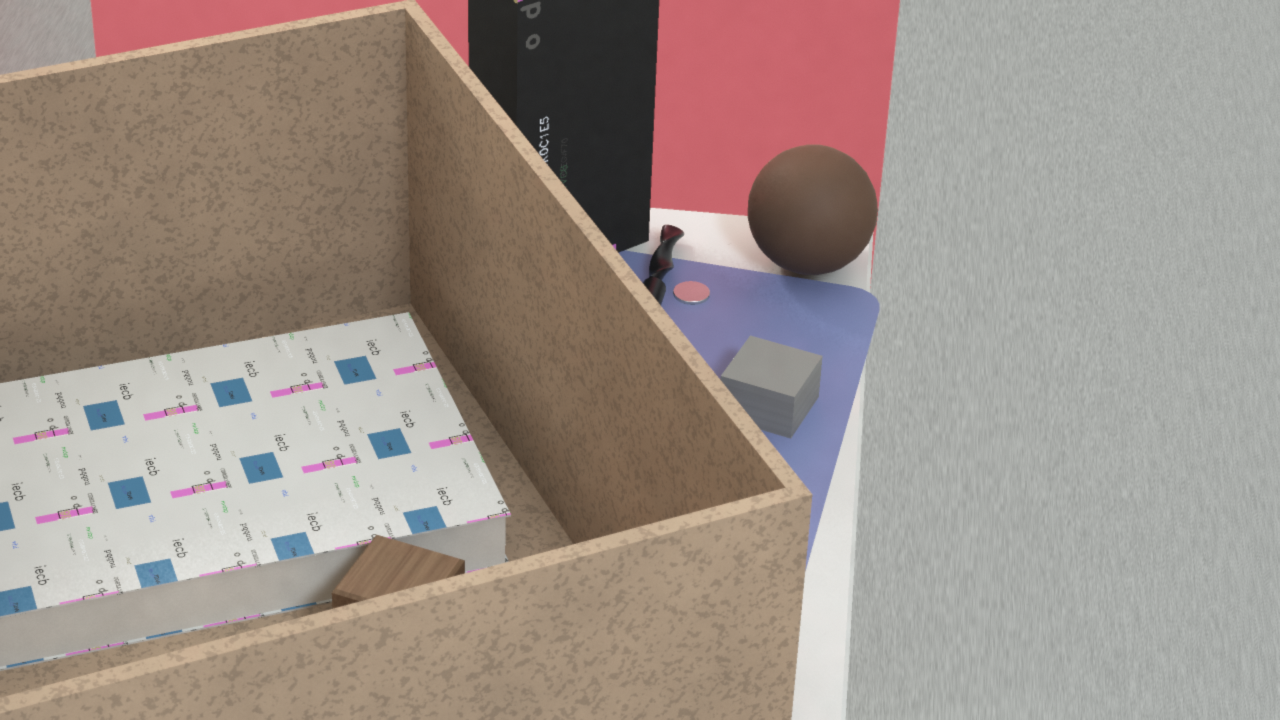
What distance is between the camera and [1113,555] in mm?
2258

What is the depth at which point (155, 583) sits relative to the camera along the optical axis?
3.681 feet

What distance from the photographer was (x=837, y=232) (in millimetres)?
1345

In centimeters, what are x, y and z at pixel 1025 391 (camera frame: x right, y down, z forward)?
(35.1, 2.9, 244.3)

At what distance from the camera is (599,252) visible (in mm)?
1088

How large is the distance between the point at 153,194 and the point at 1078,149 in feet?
5.565

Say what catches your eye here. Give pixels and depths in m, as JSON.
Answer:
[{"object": "block", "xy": [774, 384], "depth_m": 1.265}]

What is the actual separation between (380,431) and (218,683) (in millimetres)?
329

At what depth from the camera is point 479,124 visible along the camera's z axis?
1188mm

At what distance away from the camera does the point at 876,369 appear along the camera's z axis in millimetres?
2463

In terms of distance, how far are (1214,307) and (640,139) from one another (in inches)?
52.08

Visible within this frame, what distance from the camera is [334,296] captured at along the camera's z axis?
132.3cm

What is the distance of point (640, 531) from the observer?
3.100 ft

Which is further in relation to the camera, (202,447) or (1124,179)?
(1124,179)

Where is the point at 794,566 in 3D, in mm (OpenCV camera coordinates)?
(57, 76, 983)

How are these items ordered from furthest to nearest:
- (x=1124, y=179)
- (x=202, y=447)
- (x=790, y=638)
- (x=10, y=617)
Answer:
(x=1124, y=179) → (x=202, y=447) → (x=10, y=617) → (x=790, y=638)

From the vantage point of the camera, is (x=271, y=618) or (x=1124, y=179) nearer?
(x=271, y=618)

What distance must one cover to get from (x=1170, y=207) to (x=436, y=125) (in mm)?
1593
